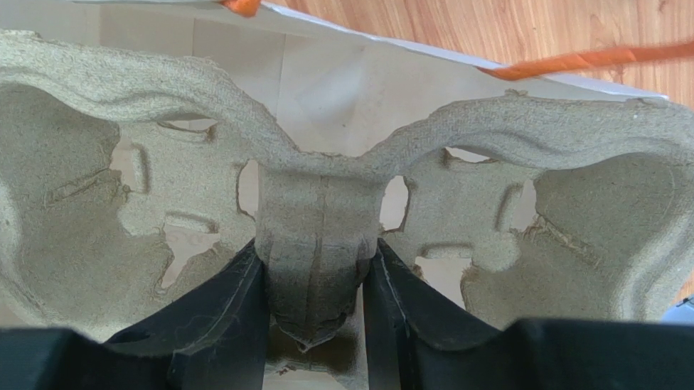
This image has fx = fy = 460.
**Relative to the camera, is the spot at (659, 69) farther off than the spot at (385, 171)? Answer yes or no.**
Yes.

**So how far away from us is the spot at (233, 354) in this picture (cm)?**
The spot at (233, 354) sits about 7.4 centimeters away.

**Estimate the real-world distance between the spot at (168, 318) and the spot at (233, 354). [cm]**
Somewhere around 1.4 centimeters.

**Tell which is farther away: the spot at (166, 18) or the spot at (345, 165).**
The spot at (166, 18) is deeper.

